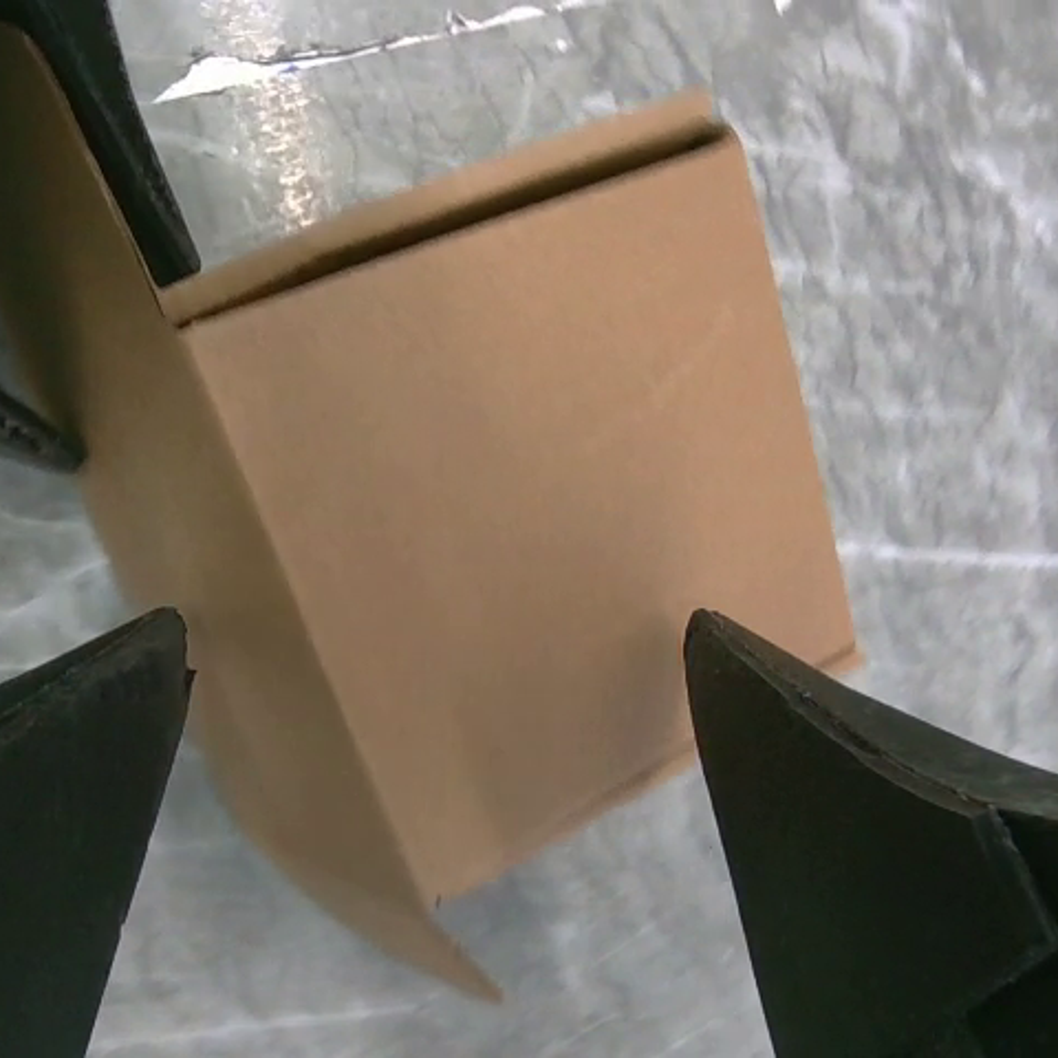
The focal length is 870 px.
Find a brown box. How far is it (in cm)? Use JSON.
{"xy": [435, 457], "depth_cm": 13.4}
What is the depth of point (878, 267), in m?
0.235
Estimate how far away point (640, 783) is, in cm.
15.9
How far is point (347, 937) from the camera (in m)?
0.220
